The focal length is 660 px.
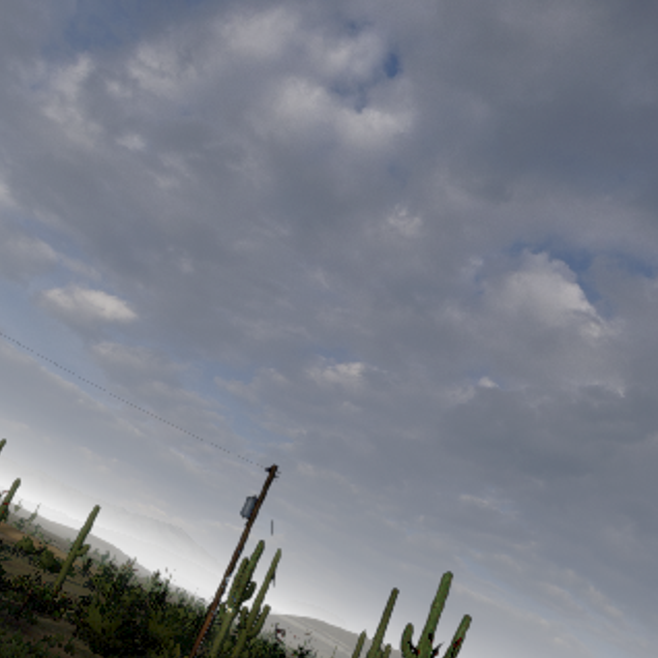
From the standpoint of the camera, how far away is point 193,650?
19811mm

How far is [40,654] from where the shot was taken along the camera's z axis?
15.1 m

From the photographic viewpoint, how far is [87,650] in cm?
1937

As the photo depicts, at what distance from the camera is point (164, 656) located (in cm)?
1922

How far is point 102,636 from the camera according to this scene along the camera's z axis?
754 inches
